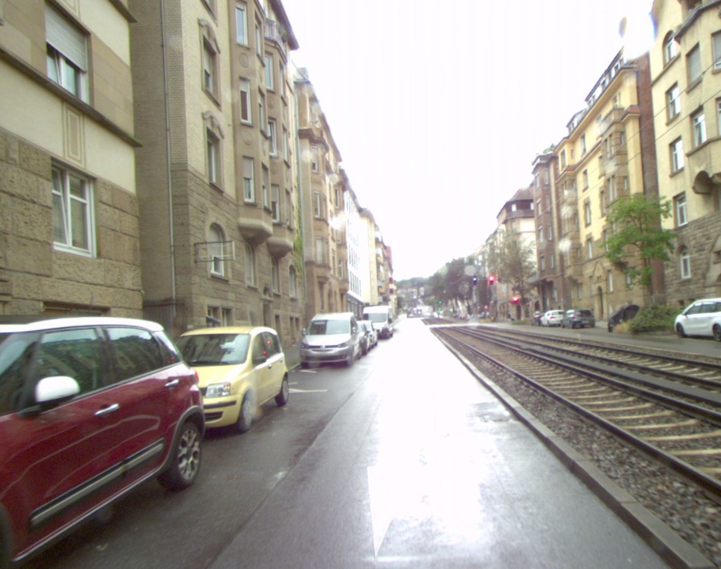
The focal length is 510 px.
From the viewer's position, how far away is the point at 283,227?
82.3 ft

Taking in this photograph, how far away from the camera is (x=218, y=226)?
18.7 m

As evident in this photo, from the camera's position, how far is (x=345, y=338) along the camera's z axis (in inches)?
674

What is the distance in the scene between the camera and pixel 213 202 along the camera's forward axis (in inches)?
723

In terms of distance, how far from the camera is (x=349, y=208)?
5676 centimetres

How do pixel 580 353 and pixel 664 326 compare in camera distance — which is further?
pixel 664 326

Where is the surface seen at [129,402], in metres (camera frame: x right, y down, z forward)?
(-1.80, 0.96, 4.21)

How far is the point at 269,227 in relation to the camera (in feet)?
72.8

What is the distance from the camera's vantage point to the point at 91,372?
13.2 ft

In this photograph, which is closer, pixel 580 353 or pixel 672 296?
pixel 580 353

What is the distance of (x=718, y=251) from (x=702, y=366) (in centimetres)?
1667

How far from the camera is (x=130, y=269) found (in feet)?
42.5

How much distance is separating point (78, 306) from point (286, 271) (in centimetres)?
1703

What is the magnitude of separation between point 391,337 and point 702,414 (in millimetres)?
29861

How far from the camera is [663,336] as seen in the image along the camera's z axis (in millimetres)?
22942

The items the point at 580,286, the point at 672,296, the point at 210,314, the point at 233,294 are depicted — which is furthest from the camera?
the point at 580,286

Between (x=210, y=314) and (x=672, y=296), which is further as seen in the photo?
(x=672, y=296)

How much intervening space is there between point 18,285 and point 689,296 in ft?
103

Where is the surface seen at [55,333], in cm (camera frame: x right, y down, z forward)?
(-584, 101, 1059)

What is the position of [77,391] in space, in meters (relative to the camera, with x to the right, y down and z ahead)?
(-1.98, 0.78, 3.83)

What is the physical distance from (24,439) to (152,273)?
14.1m

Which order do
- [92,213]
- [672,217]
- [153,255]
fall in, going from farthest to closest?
[672,217], [153,255], [92,213]

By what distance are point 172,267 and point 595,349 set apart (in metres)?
15.3
